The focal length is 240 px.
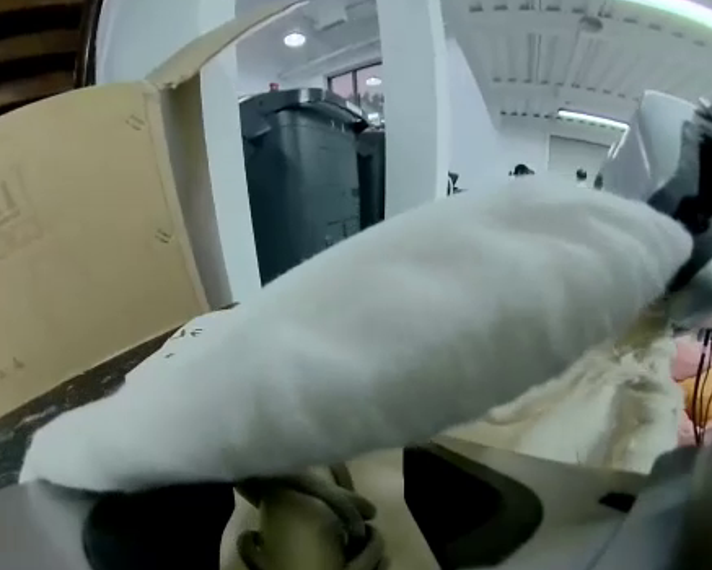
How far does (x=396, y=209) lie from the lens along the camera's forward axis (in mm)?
1132

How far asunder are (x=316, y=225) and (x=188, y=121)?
50.0 centimetres

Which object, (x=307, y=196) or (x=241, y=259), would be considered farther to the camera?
(x=307, y=196)

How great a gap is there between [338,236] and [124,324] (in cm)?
79.8

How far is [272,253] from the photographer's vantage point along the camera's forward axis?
82.6 cm

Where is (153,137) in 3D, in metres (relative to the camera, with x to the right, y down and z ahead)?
(-0.192, -0.155, 0.180)

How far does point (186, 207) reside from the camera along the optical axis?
536 mm

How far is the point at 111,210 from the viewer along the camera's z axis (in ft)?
0.550

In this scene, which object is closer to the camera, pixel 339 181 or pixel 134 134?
pixel 134 134

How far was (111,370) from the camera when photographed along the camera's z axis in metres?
0.181

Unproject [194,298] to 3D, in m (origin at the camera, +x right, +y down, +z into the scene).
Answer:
(-0.216, 0.014, 0.289)

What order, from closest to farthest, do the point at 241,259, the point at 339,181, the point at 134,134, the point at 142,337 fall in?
the point at 134,134, the point at 142,337, the point at 241,259, the point at 339,181

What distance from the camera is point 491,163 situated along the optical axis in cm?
429.1

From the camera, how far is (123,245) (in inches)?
7.39

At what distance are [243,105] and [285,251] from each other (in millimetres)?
487

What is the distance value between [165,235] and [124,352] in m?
0.152

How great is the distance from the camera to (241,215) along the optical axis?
1.785 feet

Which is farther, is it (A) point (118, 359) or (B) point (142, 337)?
(B) point (142, 337)

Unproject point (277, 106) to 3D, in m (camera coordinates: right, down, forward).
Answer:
(-0.209, -0.524, 0.621)

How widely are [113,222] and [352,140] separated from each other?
38.50 inches

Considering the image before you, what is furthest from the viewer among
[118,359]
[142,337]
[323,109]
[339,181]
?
[339,181]

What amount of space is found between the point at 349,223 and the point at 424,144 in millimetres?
469

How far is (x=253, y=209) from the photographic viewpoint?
0.766 metres
